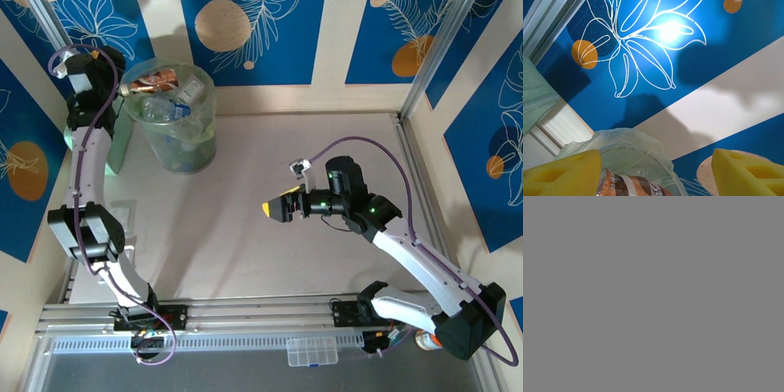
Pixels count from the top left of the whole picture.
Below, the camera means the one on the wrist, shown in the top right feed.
my fingertips and the brownish bottle at (633, 185), less than 4.9 centimetres apart? Write 1 for yes and 0 for no.
Answer: 0
